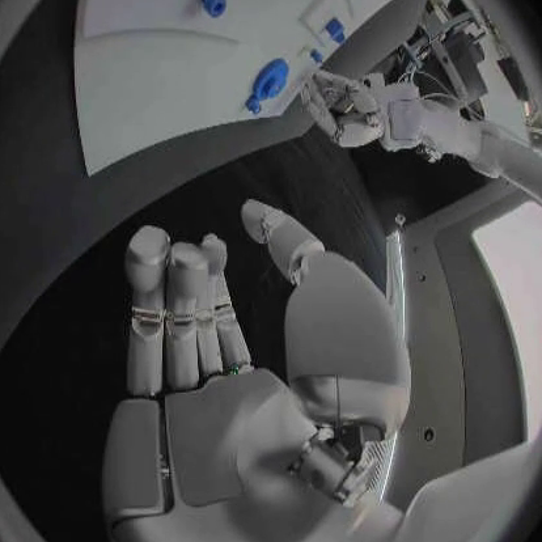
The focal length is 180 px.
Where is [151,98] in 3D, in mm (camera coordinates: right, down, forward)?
(-102, -121, 101)

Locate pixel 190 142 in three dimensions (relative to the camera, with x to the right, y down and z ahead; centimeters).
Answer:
(-12.2, -16.1, 22.5)

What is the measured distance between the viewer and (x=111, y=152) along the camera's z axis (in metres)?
0.106

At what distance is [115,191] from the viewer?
0.162m

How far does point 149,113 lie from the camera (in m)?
0.112

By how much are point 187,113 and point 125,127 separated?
2.99 inches

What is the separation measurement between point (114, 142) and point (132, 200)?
12.5 cm

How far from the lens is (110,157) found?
10.9 cm

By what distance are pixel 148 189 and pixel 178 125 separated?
0.364 feet

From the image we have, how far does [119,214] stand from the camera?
19.5cm

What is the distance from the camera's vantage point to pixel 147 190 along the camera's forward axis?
0.220 metres

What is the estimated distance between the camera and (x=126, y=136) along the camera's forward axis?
109 mm

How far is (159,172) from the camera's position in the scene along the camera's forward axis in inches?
8.46

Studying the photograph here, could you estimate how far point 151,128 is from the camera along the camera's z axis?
0.129 meters

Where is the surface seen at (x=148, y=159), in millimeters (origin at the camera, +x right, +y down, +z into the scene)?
(-162, -122, 181)
